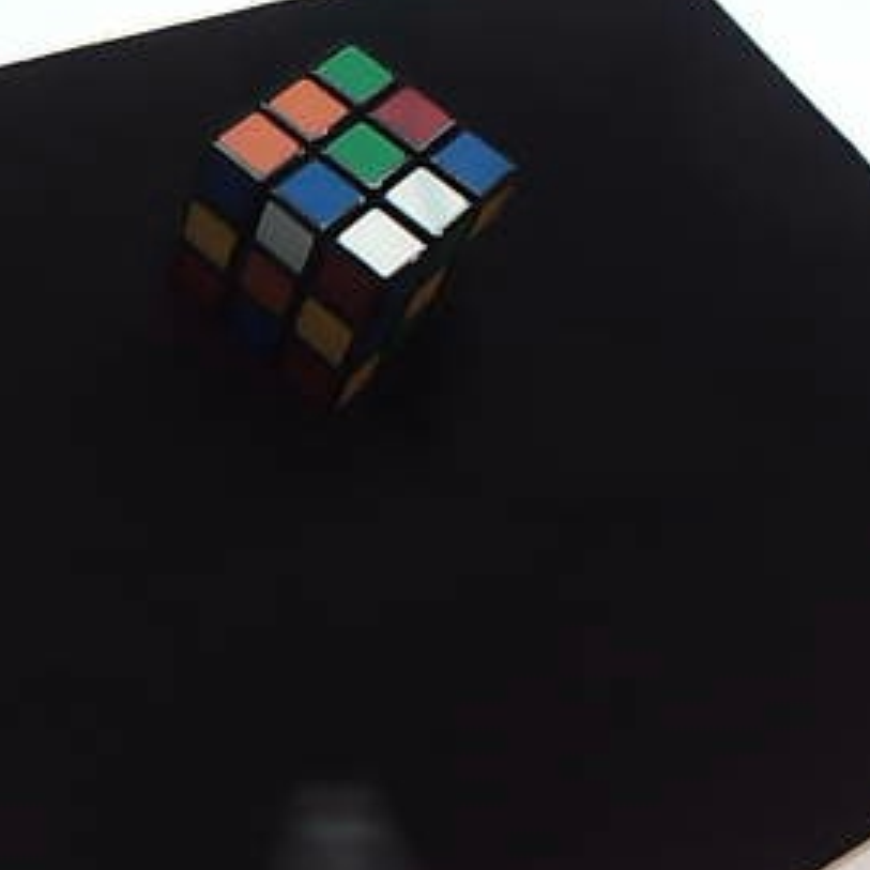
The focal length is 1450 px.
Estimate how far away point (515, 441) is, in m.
0.379
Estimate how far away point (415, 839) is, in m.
0.313
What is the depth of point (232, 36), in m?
0.452
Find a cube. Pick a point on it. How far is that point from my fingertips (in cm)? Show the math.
Where the fingertips would meet: pixel (84, 854), depth ≈ 9.5 cm
Cube: pixel (338, 194), depth ≈ 34.2 cm
Forward = object depth - fingertip depth = 34.2 - 9.5 = 24.7 cm
Right of the fingertips ≈ 3.6 cm
Down from the fingertips ≈ -5.6 cm
Straight-line distance = √(forward² + right² + down²) = √(24.7² + 3.6² + (-5.6)²) = 25.6 cm
